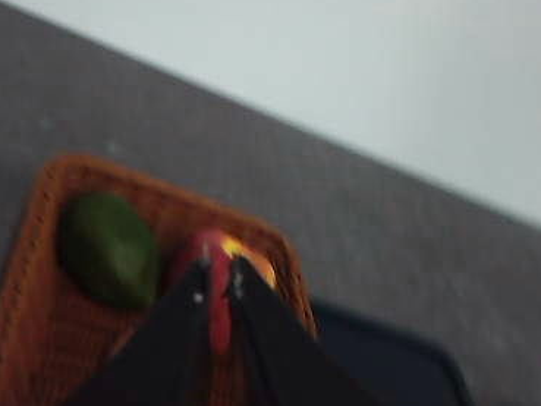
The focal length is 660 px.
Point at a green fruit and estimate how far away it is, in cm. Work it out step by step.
Location: (109, 251)
Edge pixels: (108, 194), (108, 305)
Apparent span = 305 − 194 = 111 px
True span ≈ 7.0 cm
Distance from the camera = focal length × true span ÷ apparent span = 660 × 7.0 ÷ 111 = 41.6 cm
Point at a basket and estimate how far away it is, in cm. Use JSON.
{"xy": [50, 336], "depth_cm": 39.6}
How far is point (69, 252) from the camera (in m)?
0.423
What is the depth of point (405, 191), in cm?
83.4
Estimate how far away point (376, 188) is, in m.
0.800
